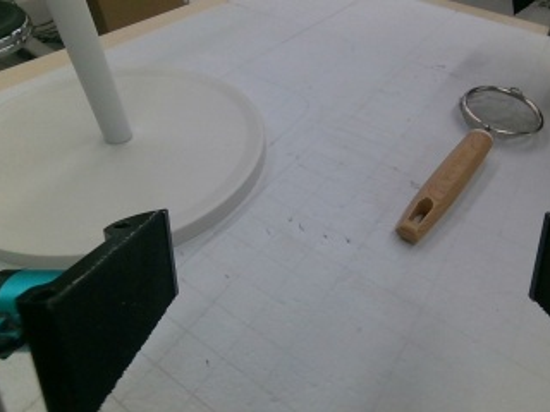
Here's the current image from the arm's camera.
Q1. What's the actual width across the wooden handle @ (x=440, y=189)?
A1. 0.02 m

